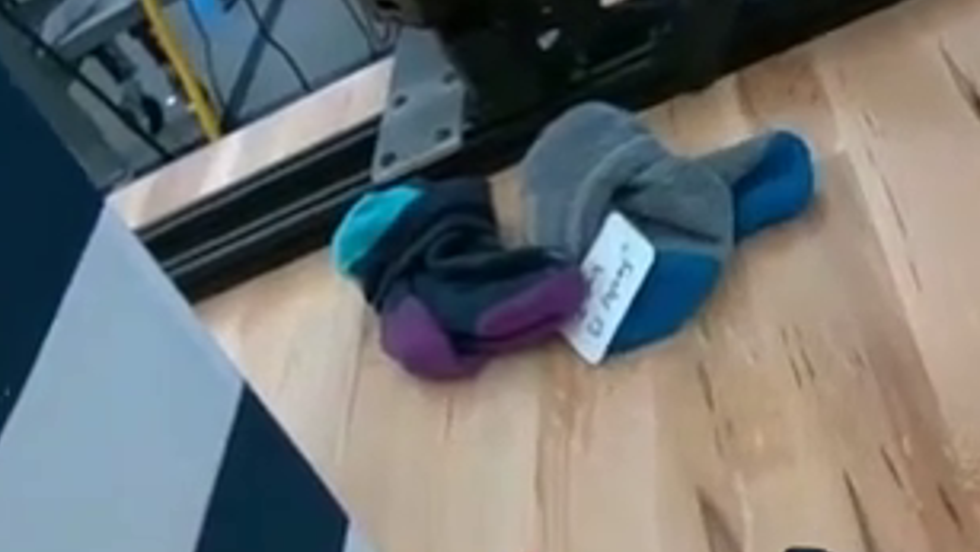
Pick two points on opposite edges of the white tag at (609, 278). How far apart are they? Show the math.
Physical size ≈ 4.9 cm
Opposite edges: (573, 346), (635, 231)
Apparent size = √((635 − 573)² + (346 − 231)²) = 131 px
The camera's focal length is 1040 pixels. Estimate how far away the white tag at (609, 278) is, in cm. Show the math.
Distance = focal length × physical size / apparent size = 1040 × 4.9 / 131 = 38.9 cm
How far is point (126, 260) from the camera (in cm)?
26.8
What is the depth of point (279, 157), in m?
0.613
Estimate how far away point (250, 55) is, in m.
2.318
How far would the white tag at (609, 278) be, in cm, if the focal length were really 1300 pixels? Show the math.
Distance = focal length × physical size / apparent size = 1300 × 4.9 / 131 = 48.6 cm
